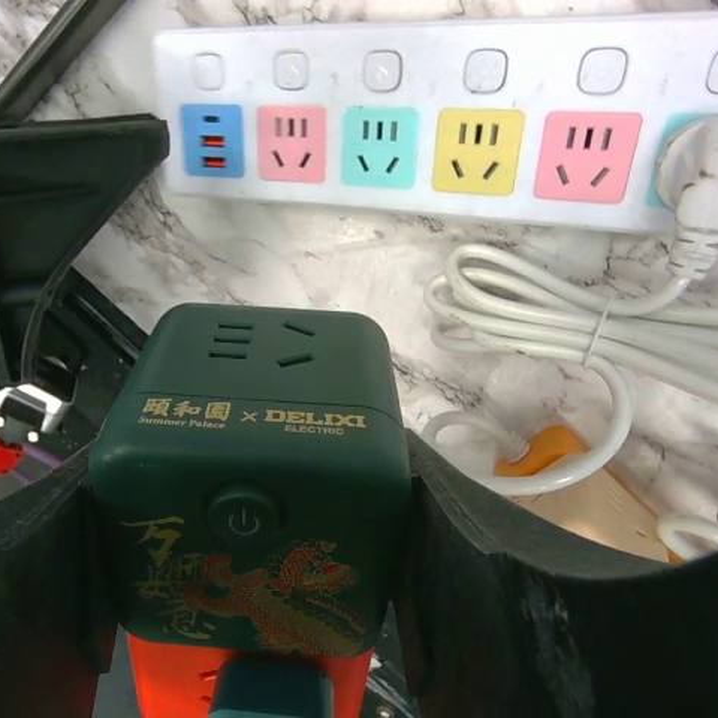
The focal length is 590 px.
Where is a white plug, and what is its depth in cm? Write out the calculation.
Location: (706, 178)
Edge pixels: (707, 118), (707, 269)
Size in pixels = 269 − 118 = 151 px
Physical size ≈ 5.3 cm
Distance from the camera = focal length × physical size / size in pixels = 590 × 5.3 / 151 = 20.7 cm
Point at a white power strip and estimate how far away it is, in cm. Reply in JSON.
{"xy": [507, 120], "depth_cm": 23.8}
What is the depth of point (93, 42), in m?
0.335
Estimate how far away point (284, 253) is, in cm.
32.9
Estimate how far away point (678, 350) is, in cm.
23.3
